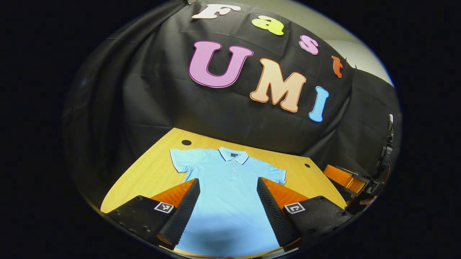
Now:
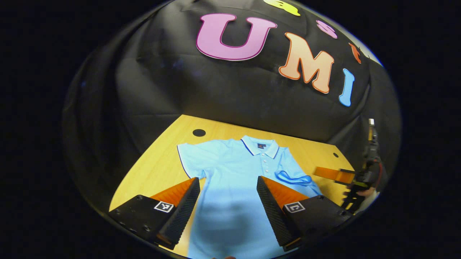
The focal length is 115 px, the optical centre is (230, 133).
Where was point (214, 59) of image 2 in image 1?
[201, 85]
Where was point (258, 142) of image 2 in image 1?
[231, 152]
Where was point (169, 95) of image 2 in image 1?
[165, 111]
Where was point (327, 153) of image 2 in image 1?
[297, 164]
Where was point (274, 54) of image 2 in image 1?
[248, 80]
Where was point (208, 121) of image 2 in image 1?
[194, 134]
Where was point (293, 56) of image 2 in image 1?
[264, 81]
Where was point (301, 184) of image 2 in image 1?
hidden
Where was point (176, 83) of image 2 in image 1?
[171, 102]
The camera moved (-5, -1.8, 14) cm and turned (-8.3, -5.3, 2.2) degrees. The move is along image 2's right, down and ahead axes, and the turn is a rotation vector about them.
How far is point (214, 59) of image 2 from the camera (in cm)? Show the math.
In image 1: (201, 85)
Lens distortion: too large to triangulate
Depth ≈ 37.1 cm
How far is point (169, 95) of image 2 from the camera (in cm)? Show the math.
In image 1: (165, 111)
Lens distortion: too large to triangulate
Depth ≈ 44.7 cm
